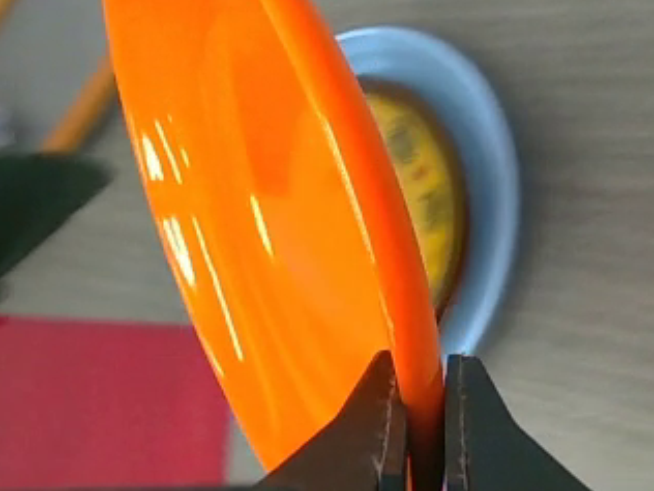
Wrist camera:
Estimate the distance that separates the point at <338, 322> and the point at <646, 117>. In centimetres, please.

20.5 centimetres.

Let me know the depth of the point at <485, 471>. In centimetres, please.

8.7 centimetres.

What's the depth of the point at <315, 446> in this frame (centimetres)?

9.7 centimetres.

How far is the point at <85, 458> away from the point at <537, 257> (centimetres)?

36.0 centimetres.

Which object lies further away from the lens, the point at <338, 322> or the point at <646, 117>?

The point at <646, 117>.

If I'm looking through this camera, how far away is the point at <85, 458> (centimetres)?

56.7 centimetres.

